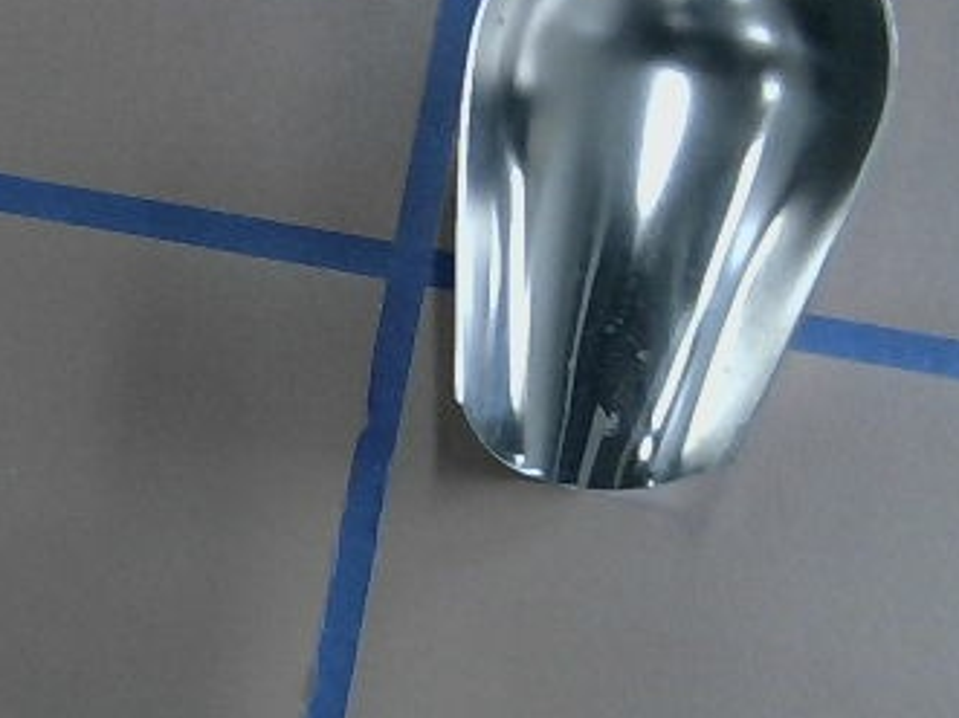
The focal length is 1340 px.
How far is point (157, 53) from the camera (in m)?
0.35
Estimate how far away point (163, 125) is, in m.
0.35
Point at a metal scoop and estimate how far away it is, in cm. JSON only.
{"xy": [682, 56], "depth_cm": 31.3}
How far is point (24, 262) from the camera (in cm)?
34.8
